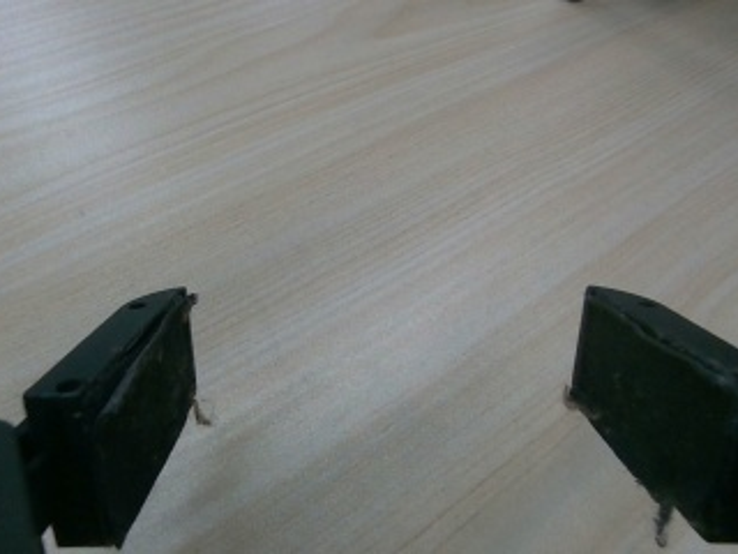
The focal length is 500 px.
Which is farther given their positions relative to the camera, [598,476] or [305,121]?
[305,121]

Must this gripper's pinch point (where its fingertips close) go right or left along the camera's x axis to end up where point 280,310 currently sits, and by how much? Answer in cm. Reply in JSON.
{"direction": "left", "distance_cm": 3.0}

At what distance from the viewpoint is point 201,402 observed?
0.126m

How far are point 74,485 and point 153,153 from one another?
134 mm

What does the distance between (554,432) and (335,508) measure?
6.1cm

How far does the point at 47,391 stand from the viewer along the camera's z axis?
58mm

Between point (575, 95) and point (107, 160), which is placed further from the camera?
point (575, 95)

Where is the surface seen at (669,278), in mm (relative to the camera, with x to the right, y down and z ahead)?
(99, 0, 168)

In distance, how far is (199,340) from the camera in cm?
13.5

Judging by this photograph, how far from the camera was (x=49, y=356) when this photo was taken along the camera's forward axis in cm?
12.7

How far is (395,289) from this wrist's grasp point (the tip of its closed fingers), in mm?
39

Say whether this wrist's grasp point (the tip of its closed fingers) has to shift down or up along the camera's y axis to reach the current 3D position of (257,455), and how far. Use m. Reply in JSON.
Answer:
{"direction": "down", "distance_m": 0.036}

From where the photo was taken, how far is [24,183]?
0.155 m

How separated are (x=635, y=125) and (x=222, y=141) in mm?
165

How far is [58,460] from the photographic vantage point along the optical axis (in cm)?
5.9

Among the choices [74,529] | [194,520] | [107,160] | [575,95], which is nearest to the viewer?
[74,529]

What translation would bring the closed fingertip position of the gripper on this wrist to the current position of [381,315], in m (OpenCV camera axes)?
(-0.001, 0.004, 0.033)

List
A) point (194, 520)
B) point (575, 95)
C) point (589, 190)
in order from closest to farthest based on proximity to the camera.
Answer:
point (194, 520), point (589, 190), point (575, 95)

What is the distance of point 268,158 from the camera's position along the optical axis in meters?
0.174

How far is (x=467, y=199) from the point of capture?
0.175 meters

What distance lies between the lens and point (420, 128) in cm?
19.2

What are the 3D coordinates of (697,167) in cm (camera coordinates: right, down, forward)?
(12.8, -4.3, 20.0)

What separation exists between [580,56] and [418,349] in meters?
0.171

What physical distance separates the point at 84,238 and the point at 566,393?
0.148 metres

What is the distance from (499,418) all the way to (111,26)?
21.2cm

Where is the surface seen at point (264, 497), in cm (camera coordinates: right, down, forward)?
(-2.5, 5.2, 11.7)

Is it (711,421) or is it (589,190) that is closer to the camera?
(711,421)
